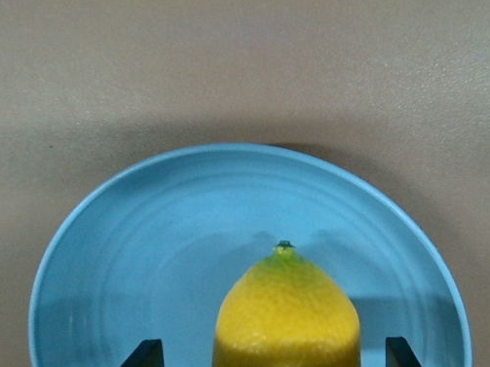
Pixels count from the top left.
If a curtain were drawn across the photo starting from the left edge, would the blue plate at (140, 265) be hidden before the centre is? yes
Suppose you trimmed away the right half of the picture. Would most of the blue plate at (140, 265) remain? yes
